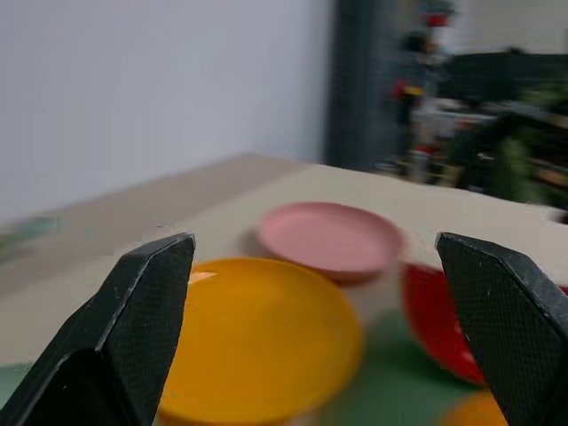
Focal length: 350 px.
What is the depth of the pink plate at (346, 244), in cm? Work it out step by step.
Physical span: about 18.1 cm
Endpoints: (270, 211), (394, 265)
Span in the image = sqrt((394 - 270)^2 + (265 - 211)^2) = 135 px
Depth = focal length * physical span / span in the image = 350 * 18.1 / 135 = 46.9 cm
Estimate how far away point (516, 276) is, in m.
0.069
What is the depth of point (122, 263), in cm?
7.4
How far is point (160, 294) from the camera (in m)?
0.076
